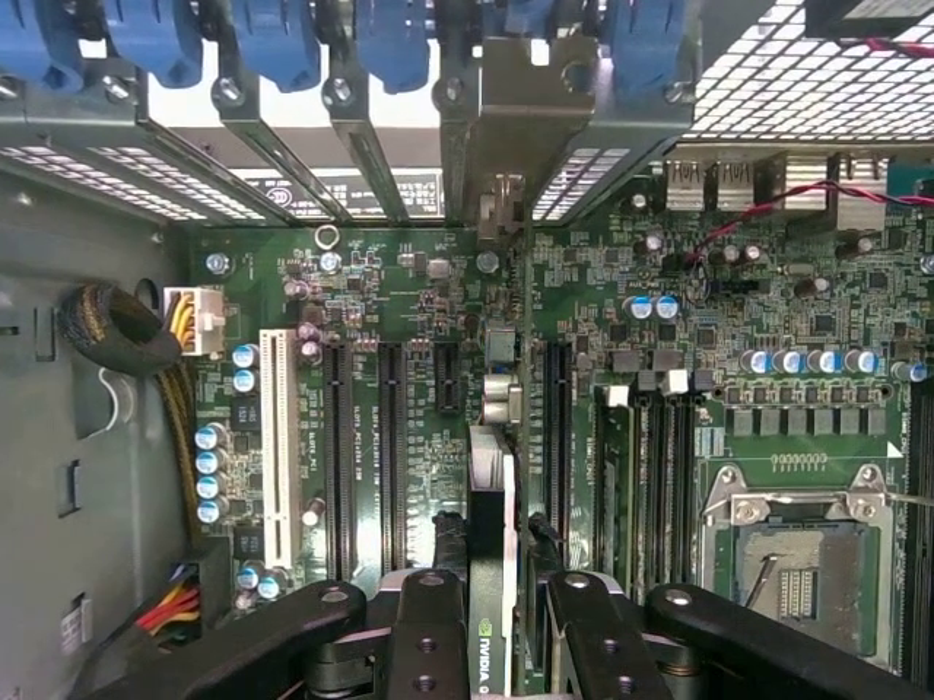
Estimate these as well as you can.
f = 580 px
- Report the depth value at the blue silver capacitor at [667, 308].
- Maybe 213 millimeters.
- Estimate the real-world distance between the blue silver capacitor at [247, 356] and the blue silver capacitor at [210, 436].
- About 32 millimeters.
